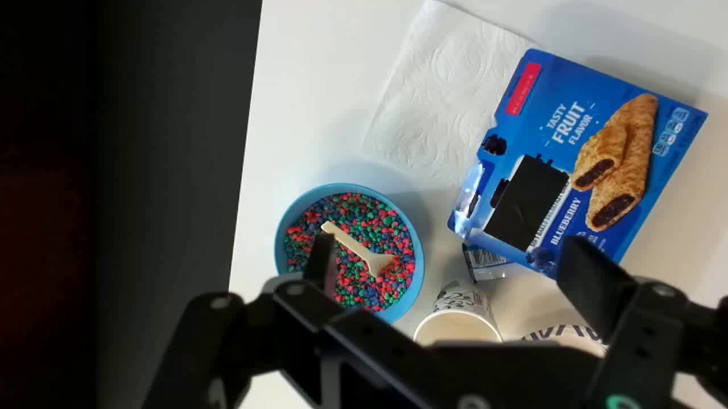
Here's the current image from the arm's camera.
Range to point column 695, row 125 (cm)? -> ~38.5 centimeters
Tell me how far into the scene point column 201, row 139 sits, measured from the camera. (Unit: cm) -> ~98.8 centimeters
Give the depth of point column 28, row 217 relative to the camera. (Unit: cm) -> ~87.7 centimeters
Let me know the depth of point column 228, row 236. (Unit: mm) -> ~1019 millimeters
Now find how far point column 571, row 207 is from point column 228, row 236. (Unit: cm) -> ~81.4 centimeters
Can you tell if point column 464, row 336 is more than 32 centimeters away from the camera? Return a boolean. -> true
